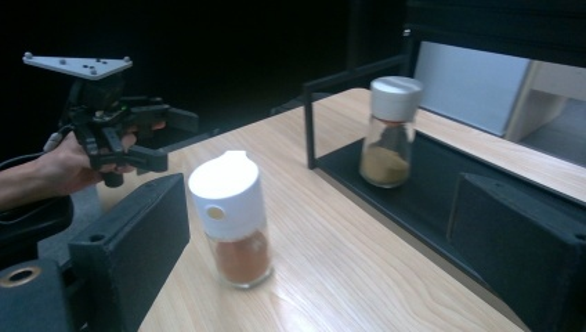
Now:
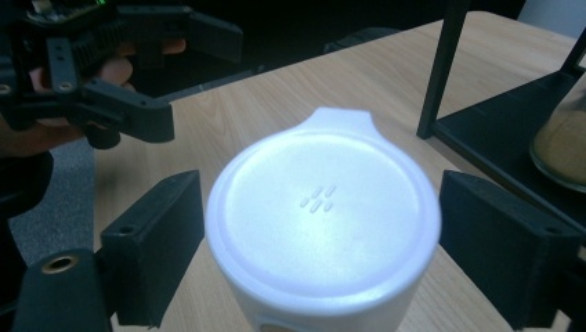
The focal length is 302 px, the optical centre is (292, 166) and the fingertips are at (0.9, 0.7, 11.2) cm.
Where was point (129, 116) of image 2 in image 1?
[148, 160]
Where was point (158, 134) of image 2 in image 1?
[160, 167]
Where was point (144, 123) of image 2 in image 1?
[154, 163]
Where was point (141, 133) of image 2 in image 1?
[153, 167]
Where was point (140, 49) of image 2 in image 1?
[140, 128]
